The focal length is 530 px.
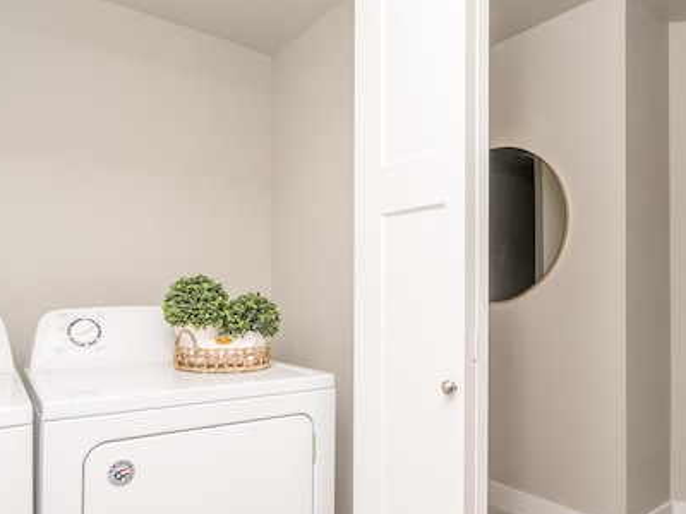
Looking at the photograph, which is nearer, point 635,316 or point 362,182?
point 362,182

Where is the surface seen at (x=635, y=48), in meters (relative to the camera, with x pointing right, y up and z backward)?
(1.22, 0.86, -2.30)

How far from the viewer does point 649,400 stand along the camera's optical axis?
230 centimetres

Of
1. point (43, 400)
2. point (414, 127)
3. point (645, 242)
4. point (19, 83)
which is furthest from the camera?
point (645, 242)

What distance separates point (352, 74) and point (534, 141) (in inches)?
40.7

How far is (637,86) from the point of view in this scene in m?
2.32

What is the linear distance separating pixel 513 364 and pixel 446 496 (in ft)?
4.96

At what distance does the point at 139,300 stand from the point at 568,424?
75.9 inches

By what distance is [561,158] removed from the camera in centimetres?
248

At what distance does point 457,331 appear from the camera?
120cm

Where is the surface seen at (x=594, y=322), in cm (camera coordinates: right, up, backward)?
(108, -29, -229)

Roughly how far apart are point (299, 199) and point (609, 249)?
1329mm

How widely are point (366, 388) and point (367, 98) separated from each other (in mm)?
817

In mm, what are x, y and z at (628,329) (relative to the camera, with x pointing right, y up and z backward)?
(1177, -304, -2187)

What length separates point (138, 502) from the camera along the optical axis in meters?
1.19

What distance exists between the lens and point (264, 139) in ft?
8.16

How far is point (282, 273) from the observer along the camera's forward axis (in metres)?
2.39

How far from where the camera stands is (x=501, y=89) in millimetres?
2738

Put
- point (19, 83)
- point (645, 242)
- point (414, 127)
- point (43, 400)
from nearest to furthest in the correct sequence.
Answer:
1. point (43, 400)
2. point (414, 127)
3. point (19, 83)
4. point (645, 242)

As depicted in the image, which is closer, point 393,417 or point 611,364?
point 393,417

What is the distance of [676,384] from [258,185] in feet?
7.09

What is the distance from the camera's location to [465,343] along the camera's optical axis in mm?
1179

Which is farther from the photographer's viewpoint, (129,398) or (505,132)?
(505,132)
